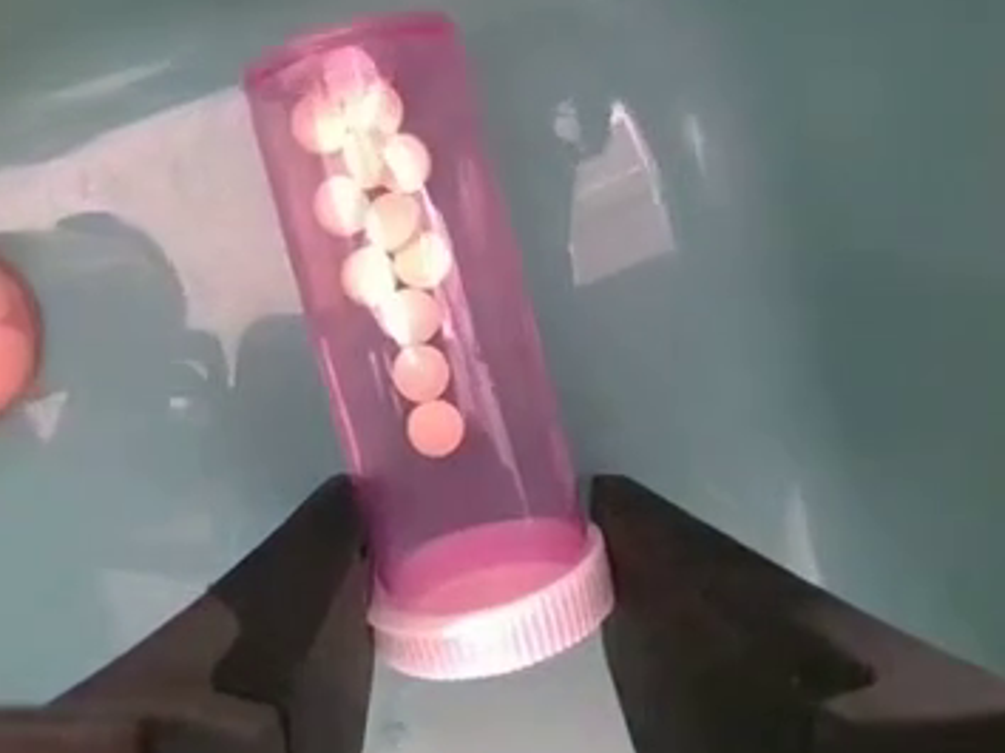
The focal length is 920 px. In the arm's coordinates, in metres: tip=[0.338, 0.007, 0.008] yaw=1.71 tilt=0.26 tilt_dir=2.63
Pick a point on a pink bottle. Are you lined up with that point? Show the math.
Pink bottle: at (489, 552)
Where the gripper would land: (489, 520)
Gap right in the picture ≈ -0.004 m
Gap up in the picture ≈ 0.002 m
Picture right, in the arm's axes = (cos(yaw), sin(yaw)) = (cos(1.71), sin(1.71)) = (-0.139, 0.990)
Picture up, in the arm's axes = (-sin(yaw), cos(yaw)) = (-0.990, -0.139)
Move = gap right * picture right + gap up * picture up = -0.004 * (-0.139, 0.990) + 0.002 * (-0.990, -0.139) = (-0.001, -0.004) m
New position = tip + move = (0.338, 0.007) + (-0.001, -0.004) = (0.337, 0.003) m
Distance to move = sqrt((-0.001)^2 + (-0.004)^2) = 0.004 m
Lined up (within 0.02 m)? 0.004 < 0.02, so yes
